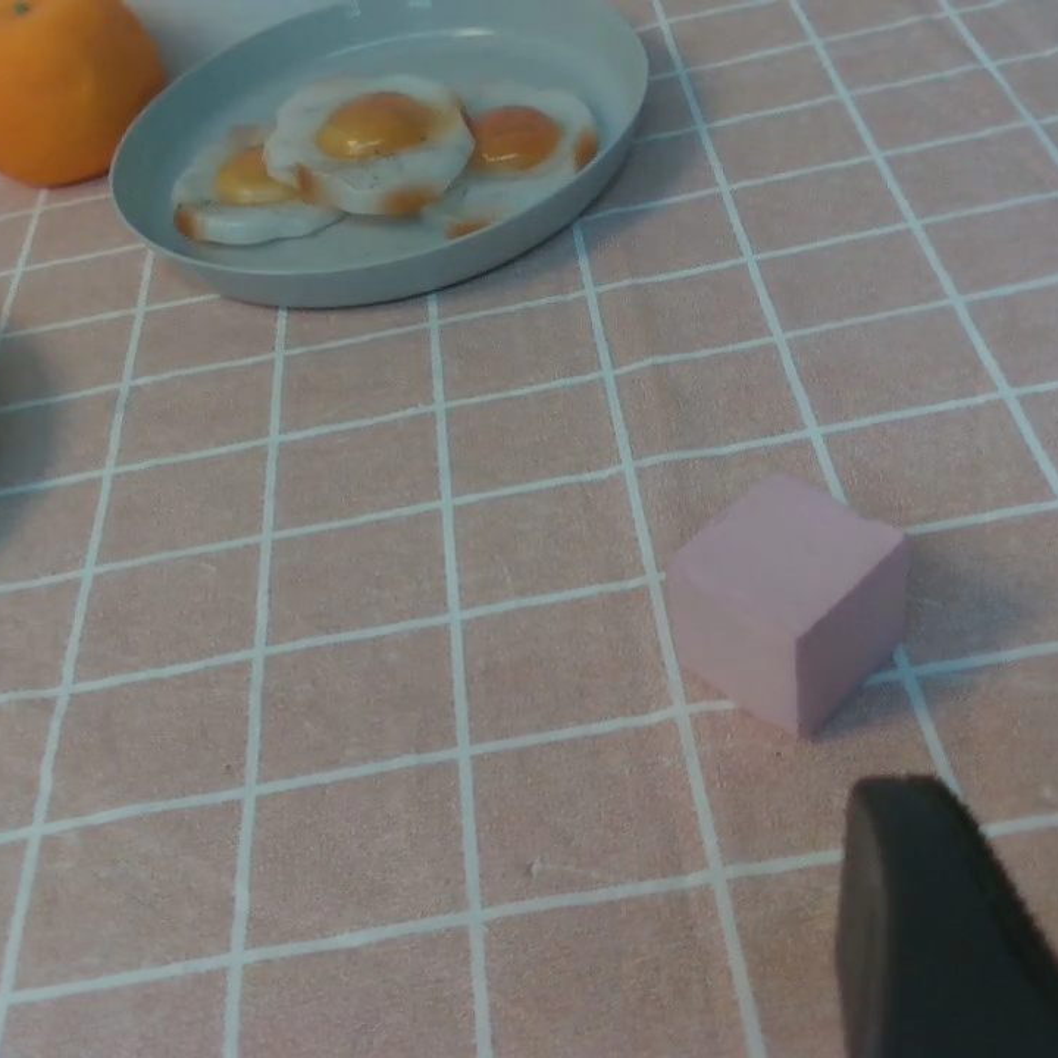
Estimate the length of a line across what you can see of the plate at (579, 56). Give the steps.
True span ≈ 18.3 cm
Edges: (118, 154), (628, 154)
Span in pixels = 628 - 118 = 510 px
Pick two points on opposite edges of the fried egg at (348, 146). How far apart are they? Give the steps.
True span ≈ 7.3 cm
Edges: (265, 146), (472, 146)
Span in pixels = 472 - 265 = 207 px
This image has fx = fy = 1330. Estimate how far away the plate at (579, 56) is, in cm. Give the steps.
Depth = focal length * true span / span in pixels = 1330 * 18.3 / 510 = 47.7 cm
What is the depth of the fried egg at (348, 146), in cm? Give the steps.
Depth = focal length * true span / span in pixels = 1330 * 7.3 / 207 = 46.9 cm
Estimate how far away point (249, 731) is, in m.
0.305
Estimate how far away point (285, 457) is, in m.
0.372
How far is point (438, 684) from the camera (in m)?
0.304
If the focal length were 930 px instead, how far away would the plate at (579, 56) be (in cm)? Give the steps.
Depth = focal length * true span / span in pixels = 930 * 18.3 / 510 = 33.4 cm
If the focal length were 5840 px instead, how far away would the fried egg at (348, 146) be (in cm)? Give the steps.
Depth = focal length * true span / span in pixels = 5840 * 7.3 / 207 = 206.0 cm
